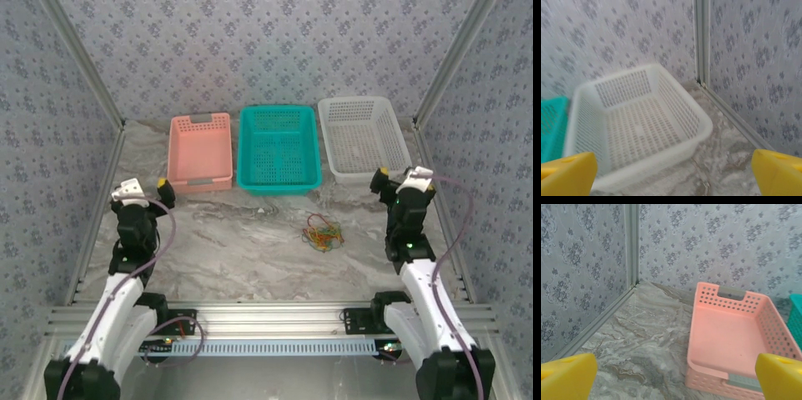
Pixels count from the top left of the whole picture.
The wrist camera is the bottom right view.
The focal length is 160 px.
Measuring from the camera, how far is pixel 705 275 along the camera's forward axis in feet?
1.848

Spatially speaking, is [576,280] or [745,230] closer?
[576,280]

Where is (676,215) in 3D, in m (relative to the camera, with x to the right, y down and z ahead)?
(0.008, -0.266, 0.487)

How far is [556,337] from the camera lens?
0.361 meters

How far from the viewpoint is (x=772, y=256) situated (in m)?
0.473

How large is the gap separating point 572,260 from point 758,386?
0.423 m

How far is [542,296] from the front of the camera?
30.3 centimetres

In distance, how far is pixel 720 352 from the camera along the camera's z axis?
1.229 feet

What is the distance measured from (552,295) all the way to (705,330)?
361mm

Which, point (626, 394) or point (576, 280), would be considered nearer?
point (626, 394)

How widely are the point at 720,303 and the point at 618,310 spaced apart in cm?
30.6

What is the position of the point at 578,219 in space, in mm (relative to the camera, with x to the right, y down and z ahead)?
(-202, -175, 337)

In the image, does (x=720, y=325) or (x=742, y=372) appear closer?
(x=742, y=372)

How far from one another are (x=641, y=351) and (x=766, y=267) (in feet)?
1.457

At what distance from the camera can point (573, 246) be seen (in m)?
0.342

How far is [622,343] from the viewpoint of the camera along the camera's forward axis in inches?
14.31

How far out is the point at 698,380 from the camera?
0.878 ft

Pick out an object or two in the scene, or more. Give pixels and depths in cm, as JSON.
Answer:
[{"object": "pink basket", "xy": [732, 334], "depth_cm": 42.7}]
